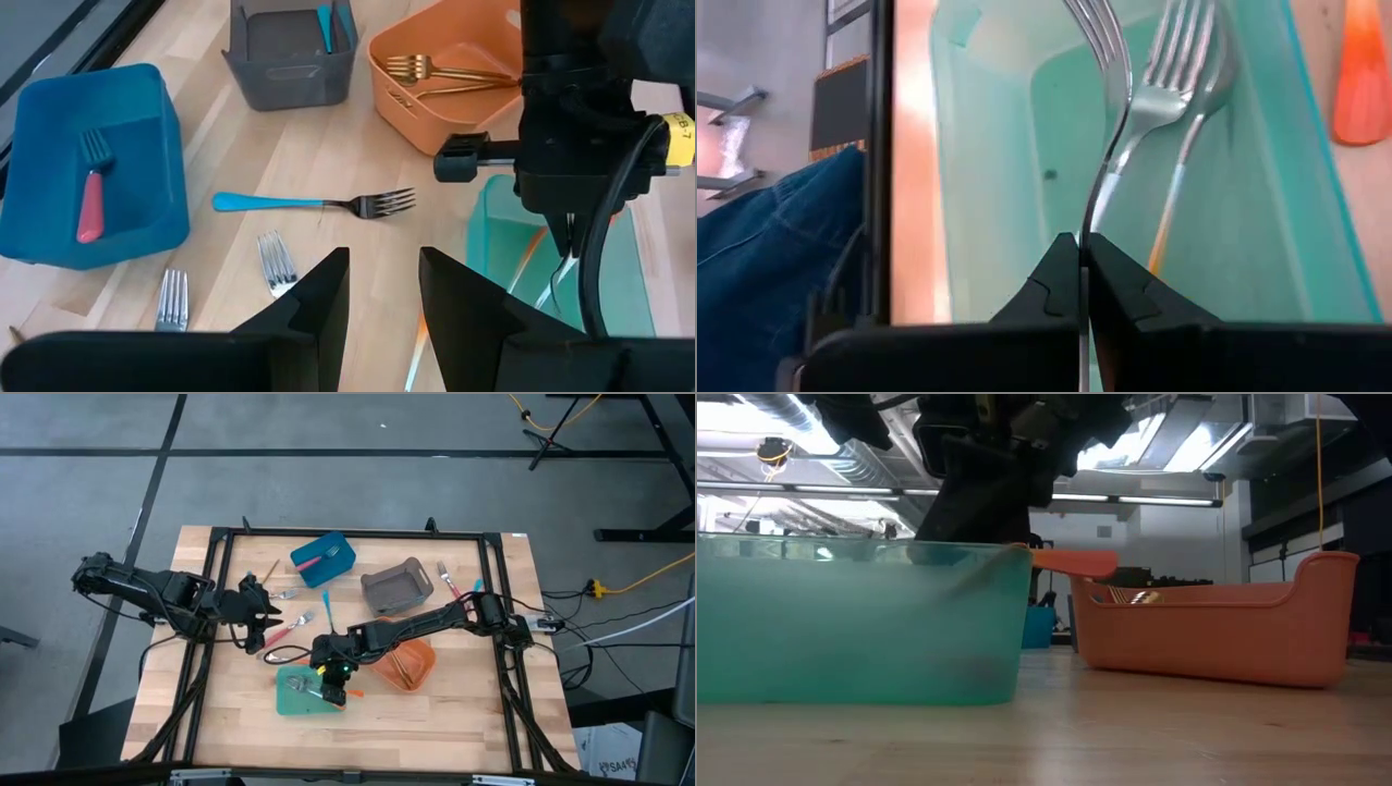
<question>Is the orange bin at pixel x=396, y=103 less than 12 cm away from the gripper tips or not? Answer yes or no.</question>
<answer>no</answer>
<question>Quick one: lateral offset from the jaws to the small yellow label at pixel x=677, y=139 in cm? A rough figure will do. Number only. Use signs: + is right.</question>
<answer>16</answer>
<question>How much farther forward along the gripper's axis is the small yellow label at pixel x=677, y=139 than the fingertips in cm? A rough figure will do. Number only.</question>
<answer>9</answer>
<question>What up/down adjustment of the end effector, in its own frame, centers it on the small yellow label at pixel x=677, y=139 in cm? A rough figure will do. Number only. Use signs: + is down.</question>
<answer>-2</answer>
